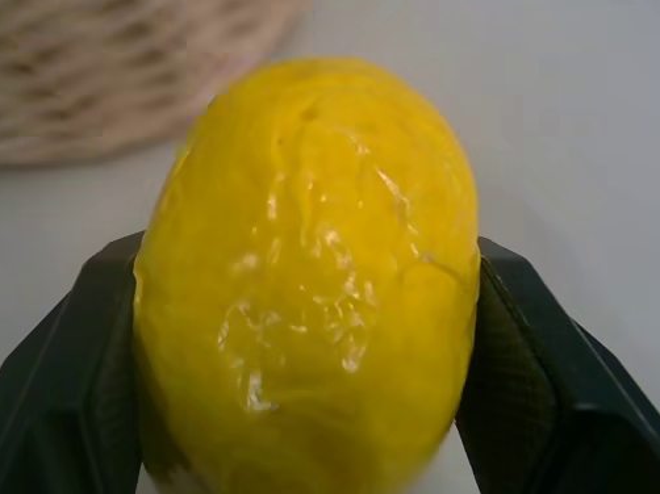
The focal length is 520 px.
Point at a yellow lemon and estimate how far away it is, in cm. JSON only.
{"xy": [306, 266], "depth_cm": 5.9}
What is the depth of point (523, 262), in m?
0.08
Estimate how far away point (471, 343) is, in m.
0.07
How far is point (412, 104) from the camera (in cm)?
7.6
